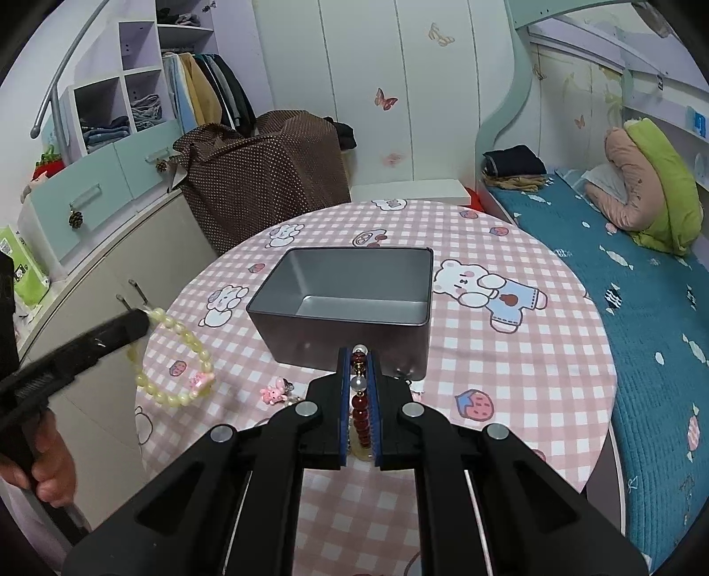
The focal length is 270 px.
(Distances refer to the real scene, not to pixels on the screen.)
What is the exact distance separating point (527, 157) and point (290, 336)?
142.6cm

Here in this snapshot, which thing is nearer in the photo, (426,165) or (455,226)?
(455,226)

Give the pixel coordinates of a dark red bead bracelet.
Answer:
[360,408]

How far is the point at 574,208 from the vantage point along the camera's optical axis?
0.932m

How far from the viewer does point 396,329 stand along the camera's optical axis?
17.6 cm

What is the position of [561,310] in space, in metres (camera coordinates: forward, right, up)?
(0.229, 0.220, -0.024)

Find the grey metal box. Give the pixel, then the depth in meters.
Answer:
[350,301], 0.294 meters

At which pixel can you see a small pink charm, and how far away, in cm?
(275,392), 21.5 cm

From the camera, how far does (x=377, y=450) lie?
6.9 centimetres

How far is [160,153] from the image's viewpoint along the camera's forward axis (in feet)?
2.529

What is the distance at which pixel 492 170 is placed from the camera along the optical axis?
113.4 cm

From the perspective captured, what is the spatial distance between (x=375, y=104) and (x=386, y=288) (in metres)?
1.360

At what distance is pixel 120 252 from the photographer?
592mm

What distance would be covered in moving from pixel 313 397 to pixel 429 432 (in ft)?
0.135

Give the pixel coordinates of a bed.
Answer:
[643,284]

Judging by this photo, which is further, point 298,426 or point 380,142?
point 380,142

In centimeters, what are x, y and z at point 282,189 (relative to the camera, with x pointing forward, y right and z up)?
(80.5, -22.8, 31.3)

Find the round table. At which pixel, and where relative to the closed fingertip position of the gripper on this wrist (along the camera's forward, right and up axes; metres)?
[510,355], offset (0.079, 0.136, -0.022)

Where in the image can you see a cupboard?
(106,251)

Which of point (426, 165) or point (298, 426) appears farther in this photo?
point (426, 165)

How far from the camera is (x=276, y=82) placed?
3.790 ft

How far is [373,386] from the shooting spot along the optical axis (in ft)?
0.314

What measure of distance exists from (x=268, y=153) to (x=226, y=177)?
0.641 feet
